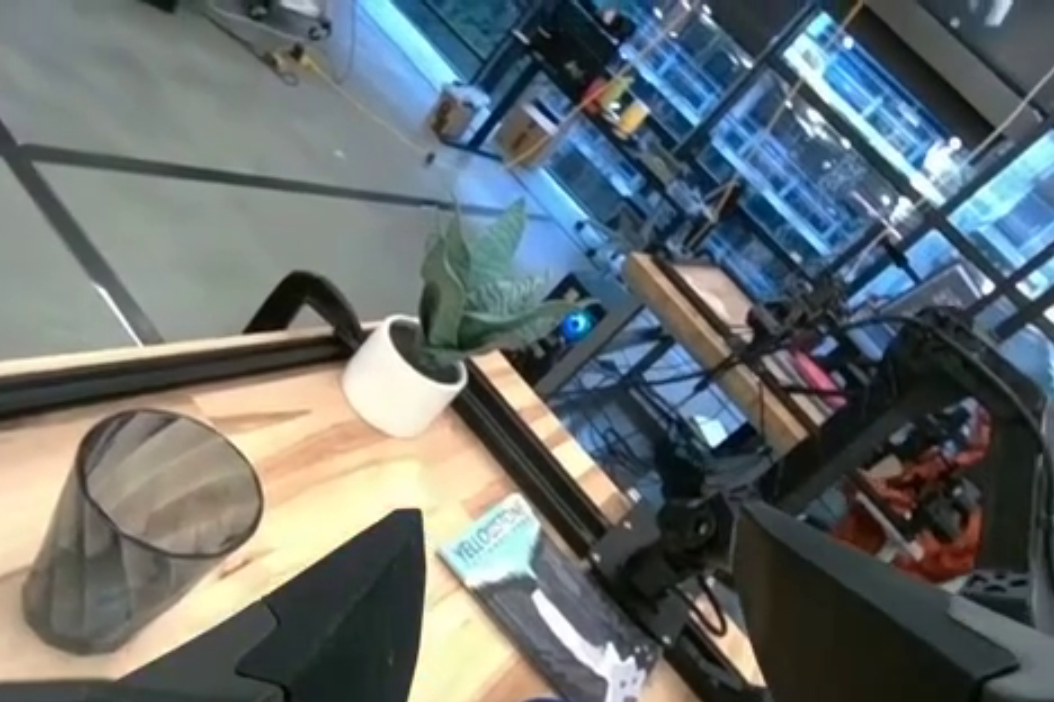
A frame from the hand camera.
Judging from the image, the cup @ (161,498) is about 13 cm long.
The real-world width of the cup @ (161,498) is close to 8 cm.
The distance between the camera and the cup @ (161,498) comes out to 39 cm.
